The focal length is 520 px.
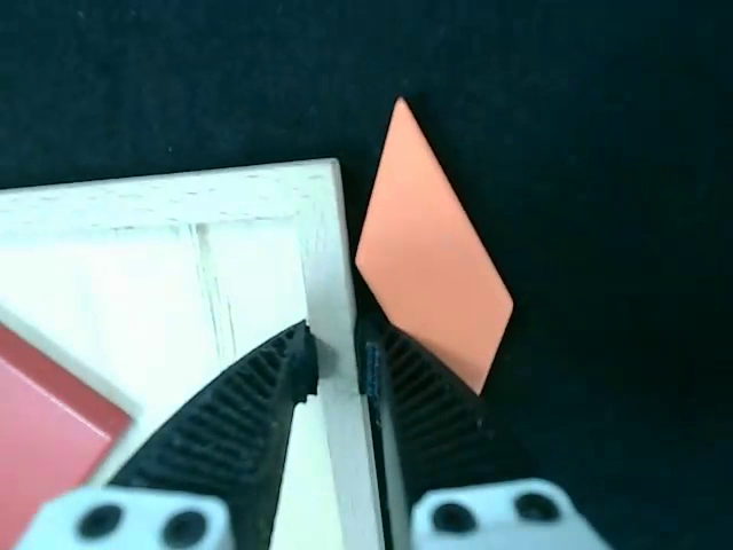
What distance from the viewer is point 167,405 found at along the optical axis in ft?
0.48

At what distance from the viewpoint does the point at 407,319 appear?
126mm

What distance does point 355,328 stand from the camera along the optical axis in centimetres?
12.7

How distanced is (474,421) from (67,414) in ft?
0.36

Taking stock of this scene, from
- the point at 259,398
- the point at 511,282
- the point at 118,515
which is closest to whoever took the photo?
the point at 118,515

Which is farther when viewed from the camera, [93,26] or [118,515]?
[93,26]

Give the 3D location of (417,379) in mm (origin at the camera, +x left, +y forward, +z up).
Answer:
(-12, 107, -23)

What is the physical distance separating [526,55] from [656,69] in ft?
0.09

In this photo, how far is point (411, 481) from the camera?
8.4cm

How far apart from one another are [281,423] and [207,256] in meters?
0.05

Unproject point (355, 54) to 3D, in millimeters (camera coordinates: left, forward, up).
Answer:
(1, 112, 46)

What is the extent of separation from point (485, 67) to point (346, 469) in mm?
105

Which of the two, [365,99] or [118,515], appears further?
[365,99]

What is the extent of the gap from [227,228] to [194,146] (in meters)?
0.02

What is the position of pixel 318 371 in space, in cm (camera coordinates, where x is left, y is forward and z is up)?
(1.0, 12.9, -2.6)

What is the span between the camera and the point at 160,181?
122mm

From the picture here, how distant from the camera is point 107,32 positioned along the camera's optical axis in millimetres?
113

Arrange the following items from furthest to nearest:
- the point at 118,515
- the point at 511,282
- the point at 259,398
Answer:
the point at 511,282 → the point at 259,398 → the point at 118,515

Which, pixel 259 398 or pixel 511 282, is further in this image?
pixel 511 282

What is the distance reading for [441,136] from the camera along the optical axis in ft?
0.38

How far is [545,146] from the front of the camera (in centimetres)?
11.3

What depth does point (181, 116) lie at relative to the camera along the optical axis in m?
0.12

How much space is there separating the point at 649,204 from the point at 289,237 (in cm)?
8.2
